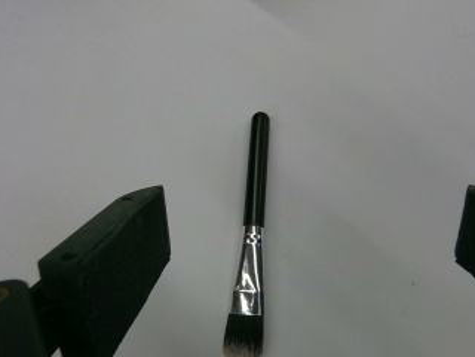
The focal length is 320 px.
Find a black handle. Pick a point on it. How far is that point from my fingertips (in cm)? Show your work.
Where the fingertips would meet: pixel (309, 197), depth ≈ 11.2 cm
Black handle: pixel (260, 134), depth ≈ 20.0 cm
Ahead = object depth − fingertip depth = 20.0 − 11.2 = 8.8 cm
Right of the fingertips ≈ -2.4 cm
Down from the fingertips ≈ -3.3 cm
Total distance = √(ahead² + right² + down²) = √(8.8² + (-2.4)² + (-3.3)²) = 9.7 cm
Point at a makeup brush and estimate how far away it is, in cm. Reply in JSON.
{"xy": [244, 325], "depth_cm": 16.3}
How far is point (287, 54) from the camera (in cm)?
23.3
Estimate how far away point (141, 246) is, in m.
0.080
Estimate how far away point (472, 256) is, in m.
0.089
